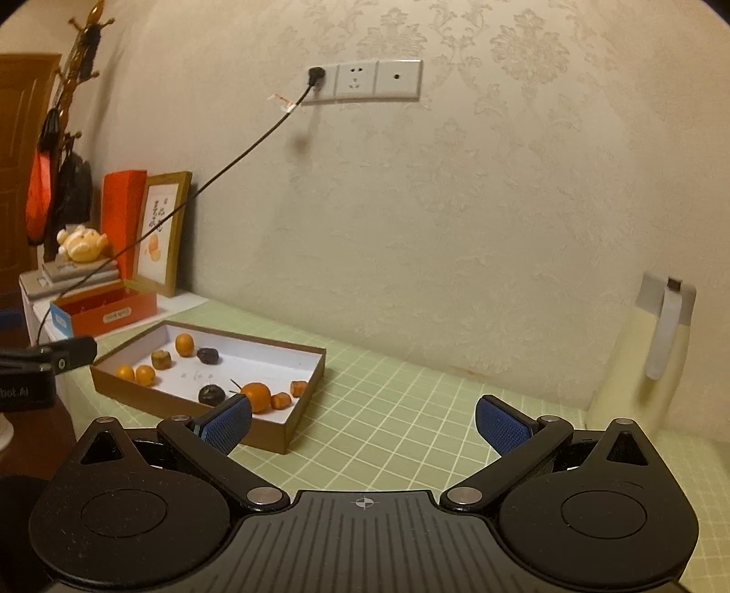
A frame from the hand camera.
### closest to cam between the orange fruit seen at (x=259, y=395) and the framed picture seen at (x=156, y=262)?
the orange fruit

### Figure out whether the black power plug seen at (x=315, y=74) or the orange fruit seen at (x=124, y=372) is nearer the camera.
the orange fruit

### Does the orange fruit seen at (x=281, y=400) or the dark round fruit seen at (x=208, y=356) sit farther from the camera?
the dark round fruit

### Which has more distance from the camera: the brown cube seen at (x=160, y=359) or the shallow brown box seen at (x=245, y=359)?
the shallow brown box

